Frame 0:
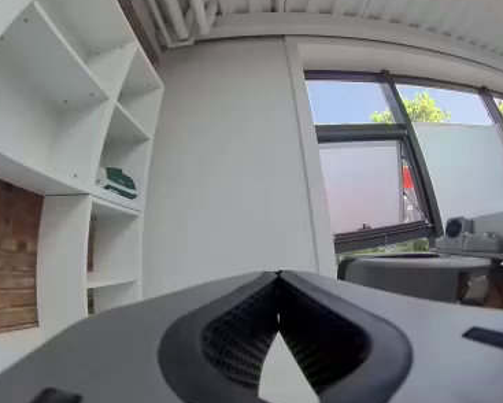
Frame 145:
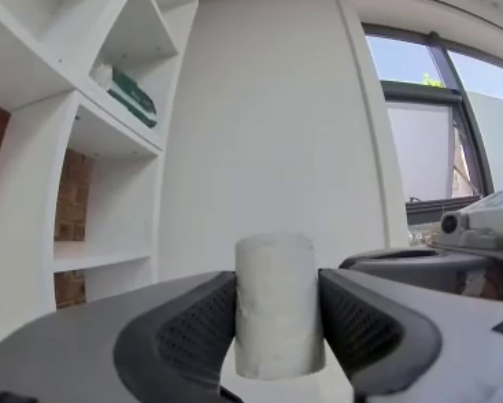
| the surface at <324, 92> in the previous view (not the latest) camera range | 174 centimetres |
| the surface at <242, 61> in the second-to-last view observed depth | 148 centimetres |
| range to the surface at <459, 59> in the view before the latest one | 135 centimetres |
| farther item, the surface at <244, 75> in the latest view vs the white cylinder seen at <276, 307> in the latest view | the surface at <244, 75> in the latest view |
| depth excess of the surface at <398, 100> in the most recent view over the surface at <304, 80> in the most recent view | 28 centimetres |
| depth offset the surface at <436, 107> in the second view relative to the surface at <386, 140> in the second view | 36 centimetres |
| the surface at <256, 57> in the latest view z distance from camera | 94 centimetres |
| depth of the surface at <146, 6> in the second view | 37 centimetres |
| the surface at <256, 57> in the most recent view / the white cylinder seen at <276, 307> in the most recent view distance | 117 centimetres |
